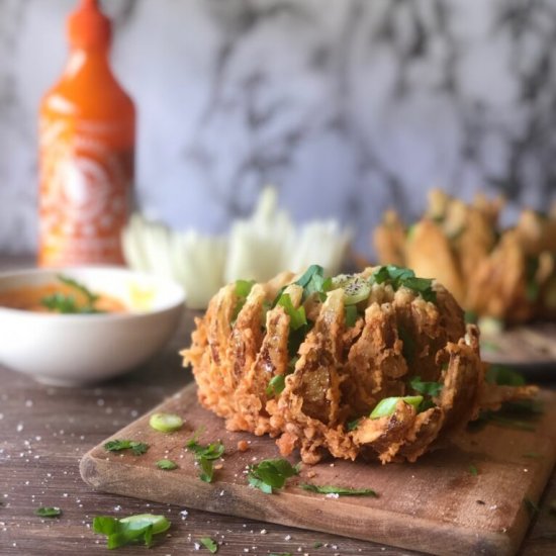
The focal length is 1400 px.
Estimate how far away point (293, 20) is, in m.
1.064
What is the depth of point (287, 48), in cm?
107.3
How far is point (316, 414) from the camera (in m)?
0.579
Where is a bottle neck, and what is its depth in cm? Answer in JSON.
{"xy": [88, 63], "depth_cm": 94.1}
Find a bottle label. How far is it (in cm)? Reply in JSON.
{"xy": [82, 193], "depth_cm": 92.5}
